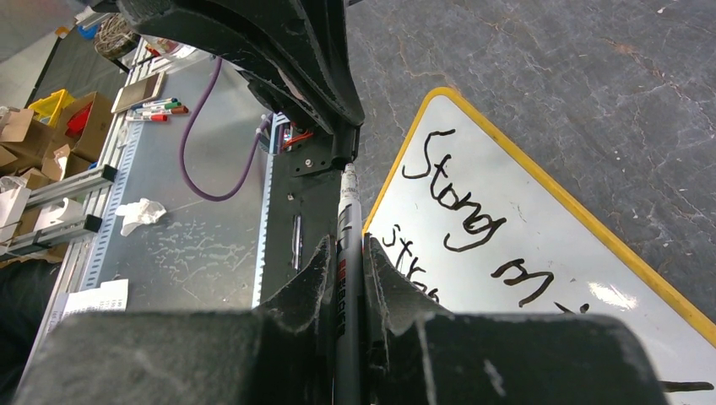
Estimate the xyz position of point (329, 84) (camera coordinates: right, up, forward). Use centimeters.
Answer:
(-1.3, 5.7, 17.6)

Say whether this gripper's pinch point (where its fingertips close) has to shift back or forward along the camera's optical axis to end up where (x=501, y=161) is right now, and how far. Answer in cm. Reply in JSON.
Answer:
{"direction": "forward", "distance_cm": 8.3}

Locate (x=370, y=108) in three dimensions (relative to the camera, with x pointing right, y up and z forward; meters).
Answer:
(0.020, 0.134, 0.512)

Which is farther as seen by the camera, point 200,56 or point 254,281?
point 200,56

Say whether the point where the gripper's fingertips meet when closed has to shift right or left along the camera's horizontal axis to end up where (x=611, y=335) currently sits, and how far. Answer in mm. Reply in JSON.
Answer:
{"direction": "right", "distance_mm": 25}

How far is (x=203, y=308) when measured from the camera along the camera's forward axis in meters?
0.49

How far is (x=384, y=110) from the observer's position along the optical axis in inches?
19.64

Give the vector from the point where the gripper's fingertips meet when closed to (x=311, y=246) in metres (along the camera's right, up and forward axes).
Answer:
(-0.054, -0.037, 0.309)

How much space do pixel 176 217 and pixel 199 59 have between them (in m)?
0.38

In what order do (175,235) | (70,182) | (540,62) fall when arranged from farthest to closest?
1. (70,182)
2. (175,235)
3. (540,62)

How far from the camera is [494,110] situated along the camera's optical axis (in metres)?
0.43

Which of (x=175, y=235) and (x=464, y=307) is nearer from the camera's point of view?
(x=464, y=307)

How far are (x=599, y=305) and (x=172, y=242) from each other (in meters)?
0.56

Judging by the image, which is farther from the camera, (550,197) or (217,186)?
(217,186)

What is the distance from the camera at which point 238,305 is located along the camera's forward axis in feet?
1.54

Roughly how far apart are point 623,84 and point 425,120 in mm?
247

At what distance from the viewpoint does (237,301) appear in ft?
1.54

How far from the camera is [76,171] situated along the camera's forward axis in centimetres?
219.7

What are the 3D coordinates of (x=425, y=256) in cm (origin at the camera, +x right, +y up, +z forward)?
(5.8, -4.4, 30.5)

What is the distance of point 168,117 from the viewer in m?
0.73

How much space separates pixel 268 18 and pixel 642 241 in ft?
1.15

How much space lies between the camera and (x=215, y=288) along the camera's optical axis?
0.49 meters

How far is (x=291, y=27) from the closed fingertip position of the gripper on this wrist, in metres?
0.09

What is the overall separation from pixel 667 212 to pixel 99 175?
0.88 meters

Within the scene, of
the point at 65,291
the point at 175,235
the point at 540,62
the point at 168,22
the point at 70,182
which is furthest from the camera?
the point at 70,182

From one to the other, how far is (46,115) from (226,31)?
3305 millimetres

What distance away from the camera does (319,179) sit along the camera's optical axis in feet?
1.62
